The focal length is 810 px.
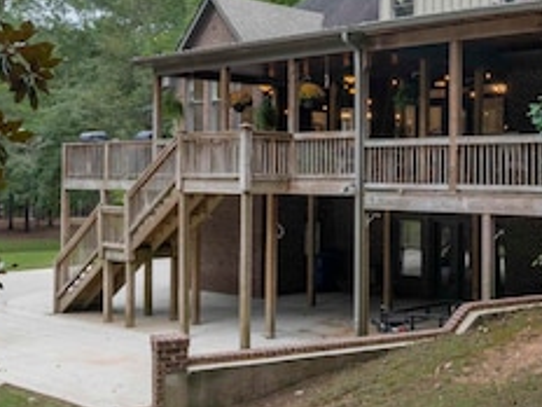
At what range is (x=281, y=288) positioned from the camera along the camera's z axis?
64.3 feet

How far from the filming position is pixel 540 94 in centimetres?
1467

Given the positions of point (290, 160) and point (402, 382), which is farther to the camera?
point (290, 160)

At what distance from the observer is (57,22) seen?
43961 millimetres

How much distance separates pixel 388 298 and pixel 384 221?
1.50 meters

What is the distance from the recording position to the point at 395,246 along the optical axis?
17952 mm

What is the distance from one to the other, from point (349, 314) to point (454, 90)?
627 cm

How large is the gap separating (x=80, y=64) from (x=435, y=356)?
116ft

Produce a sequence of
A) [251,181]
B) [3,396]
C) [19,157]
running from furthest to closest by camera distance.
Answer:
[19,157] > [251,181] > [3,396]

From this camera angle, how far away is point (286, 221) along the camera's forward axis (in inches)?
773

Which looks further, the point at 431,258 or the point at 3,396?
the point at 431,258

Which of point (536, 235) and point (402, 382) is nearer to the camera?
point (402, 382)

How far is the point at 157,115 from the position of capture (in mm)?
17947

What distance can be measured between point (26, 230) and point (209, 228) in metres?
28.2

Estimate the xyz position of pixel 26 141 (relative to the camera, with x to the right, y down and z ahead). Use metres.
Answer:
(-1.12, -0.31, 4.20)

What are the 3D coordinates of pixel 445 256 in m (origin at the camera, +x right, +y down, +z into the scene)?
(3.70, 1.13, 17.03)

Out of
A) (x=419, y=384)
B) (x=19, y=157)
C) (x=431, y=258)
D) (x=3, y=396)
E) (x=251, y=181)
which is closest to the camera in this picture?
(x=419, y=384)

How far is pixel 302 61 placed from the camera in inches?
678

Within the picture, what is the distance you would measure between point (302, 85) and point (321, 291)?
5.06m

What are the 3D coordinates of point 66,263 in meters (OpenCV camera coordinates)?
(-4.22, 1.23, 19.11)

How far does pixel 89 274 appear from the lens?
18.5 m

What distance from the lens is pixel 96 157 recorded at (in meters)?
19.8

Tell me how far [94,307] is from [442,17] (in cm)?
1146
